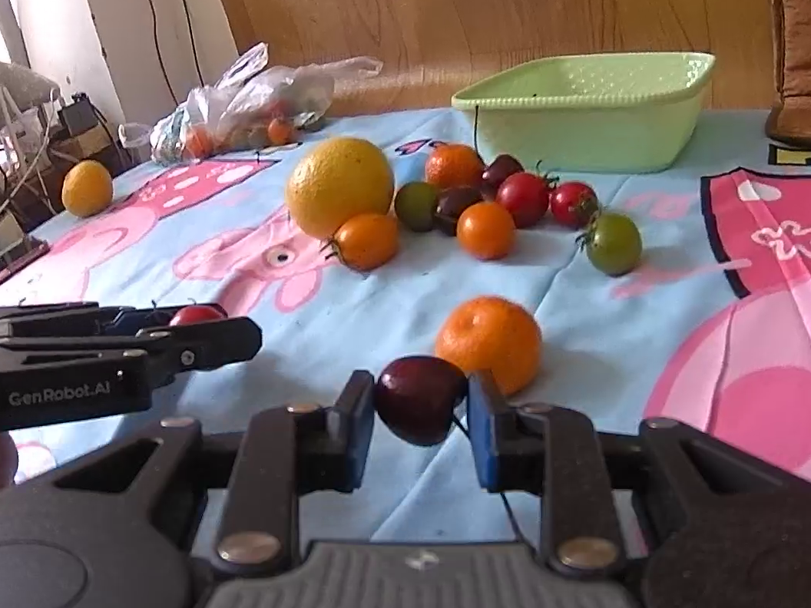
Would a small pan to the left move the green basket at <585, 117> closer to the edge of the picture?

yes

Should the camera swing right or left to carry the green basket at <585, 117> away from the centre of the view?

left

